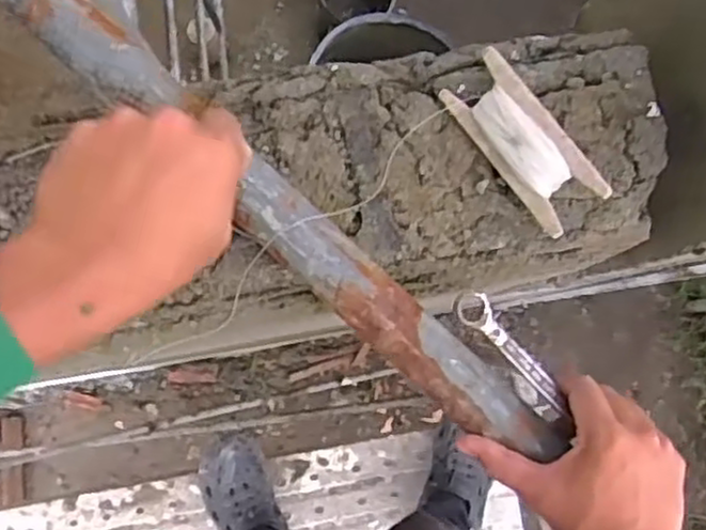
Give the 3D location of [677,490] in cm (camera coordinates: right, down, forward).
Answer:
(22.2, 15.5, 52.7)

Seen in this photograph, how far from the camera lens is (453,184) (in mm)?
618

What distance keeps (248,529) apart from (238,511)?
0.115ft

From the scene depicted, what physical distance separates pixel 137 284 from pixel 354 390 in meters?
2.610

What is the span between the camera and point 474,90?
24.35 inches

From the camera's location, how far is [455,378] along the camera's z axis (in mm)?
557

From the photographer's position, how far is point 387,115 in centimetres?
62.2

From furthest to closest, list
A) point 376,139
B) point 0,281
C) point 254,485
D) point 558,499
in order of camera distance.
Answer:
point 254,485 > point 376,139 > point 558,499 > point 0,281

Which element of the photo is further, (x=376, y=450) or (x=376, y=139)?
(x=376, y=450)

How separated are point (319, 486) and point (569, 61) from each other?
984 millimetres

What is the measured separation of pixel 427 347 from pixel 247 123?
0.226 m

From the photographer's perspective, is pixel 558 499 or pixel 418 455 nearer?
pixel 558 499

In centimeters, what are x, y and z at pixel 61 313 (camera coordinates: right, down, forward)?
(-13.3, 2.2, 36.0)

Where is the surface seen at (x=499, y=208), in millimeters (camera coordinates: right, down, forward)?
(116, -44, 614)

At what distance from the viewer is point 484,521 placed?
1368 millimetres

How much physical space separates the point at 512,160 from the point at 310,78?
6.86 inches

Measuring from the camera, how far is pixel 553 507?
53.0 cm

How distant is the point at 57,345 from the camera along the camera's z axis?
36.3 cm

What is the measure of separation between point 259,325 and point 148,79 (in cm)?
243.3

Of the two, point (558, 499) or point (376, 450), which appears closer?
point (558, 499)

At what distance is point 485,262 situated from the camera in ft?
2.058

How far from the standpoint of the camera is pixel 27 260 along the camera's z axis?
364mm

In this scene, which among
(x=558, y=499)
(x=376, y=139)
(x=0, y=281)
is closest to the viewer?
(x=0, y=281)
